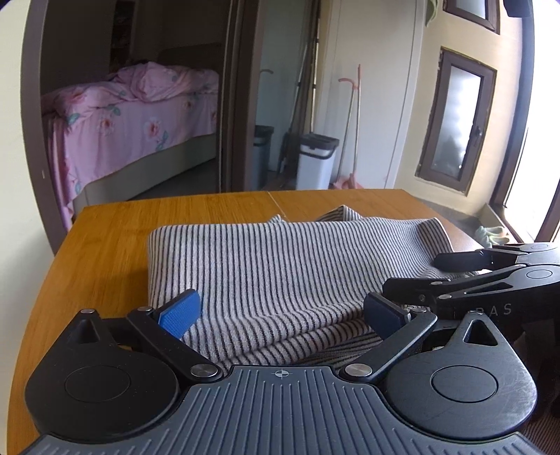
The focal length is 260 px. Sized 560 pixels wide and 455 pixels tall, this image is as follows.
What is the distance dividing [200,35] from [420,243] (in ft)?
10.23

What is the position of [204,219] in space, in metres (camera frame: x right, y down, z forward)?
(-0.086, -0.016, 0.288)

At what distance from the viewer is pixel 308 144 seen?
1.33 m

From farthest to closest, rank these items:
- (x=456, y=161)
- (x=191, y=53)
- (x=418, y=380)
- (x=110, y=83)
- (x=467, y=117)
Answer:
(x=191, y=53)
(x=456, y=161)
(x=467, y=117)
(x=110, y=83)
(x=418, y=380)

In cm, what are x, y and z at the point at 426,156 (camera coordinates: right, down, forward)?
(99.3, -52.9, 155.2)

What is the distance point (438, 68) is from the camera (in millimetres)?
1217

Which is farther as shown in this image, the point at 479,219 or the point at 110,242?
the point at 479,219

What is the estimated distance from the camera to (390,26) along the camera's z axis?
1153mm

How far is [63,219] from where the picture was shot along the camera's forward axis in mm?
810

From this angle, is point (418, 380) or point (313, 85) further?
point (313, 85)

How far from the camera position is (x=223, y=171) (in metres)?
1.03

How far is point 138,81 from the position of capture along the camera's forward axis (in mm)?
956

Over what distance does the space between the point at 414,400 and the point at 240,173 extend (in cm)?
105.3

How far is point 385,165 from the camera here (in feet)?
5.36

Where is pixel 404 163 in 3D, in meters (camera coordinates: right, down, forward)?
(0.843, -0.479, 1.622)

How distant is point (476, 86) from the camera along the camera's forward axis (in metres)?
1.16

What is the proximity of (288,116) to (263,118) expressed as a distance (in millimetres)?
169

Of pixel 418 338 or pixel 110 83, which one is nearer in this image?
pixel 418 338

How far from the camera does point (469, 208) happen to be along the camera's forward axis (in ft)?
5.15

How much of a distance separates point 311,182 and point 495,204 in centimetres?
139.0

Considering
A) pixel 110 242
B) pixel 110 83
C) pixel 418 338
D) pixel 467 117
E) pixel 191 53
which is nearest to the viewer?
pixel 418 338

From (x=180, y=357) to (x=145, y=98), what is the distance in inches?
52.00

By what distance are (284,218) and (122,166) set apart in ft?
3.70
